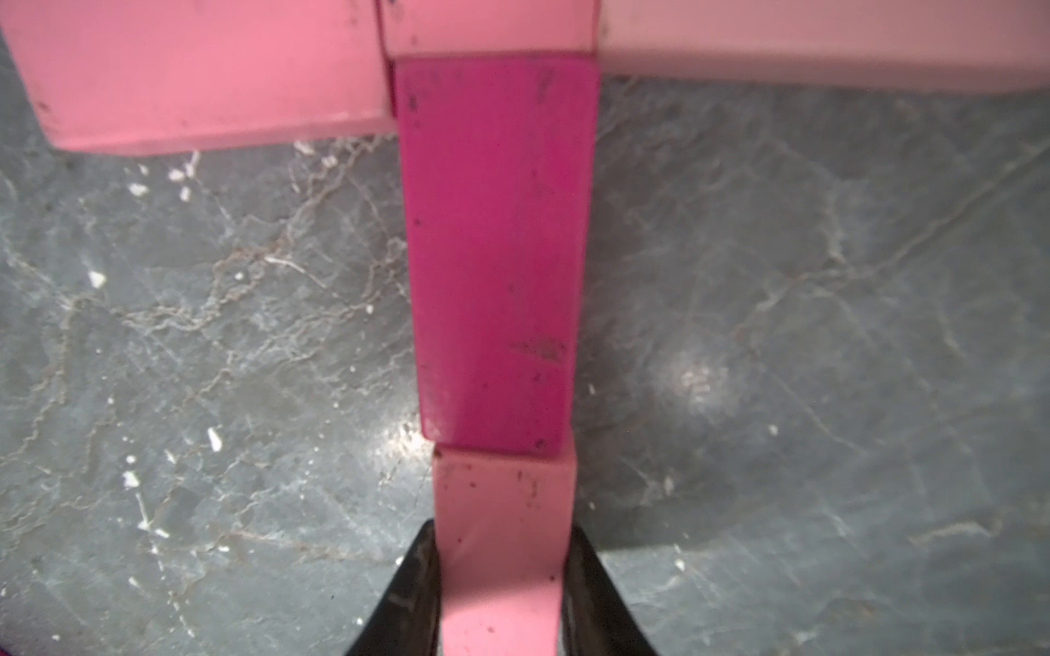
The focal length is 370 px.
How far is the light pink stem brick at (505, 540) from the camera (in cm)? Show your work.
Physical size ≈ 2.9 cm
Edges: (436, 540), (569, 540)
Apparent size = 569 - 436 = 133 px
Depth = focal length * physical size / apparent size = 370 * 2.9 / 133 = 8.1 cm
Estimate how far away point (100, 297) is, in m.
0.09
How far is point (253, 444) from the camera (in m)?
0.10
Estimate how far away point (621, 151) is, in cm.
6.4
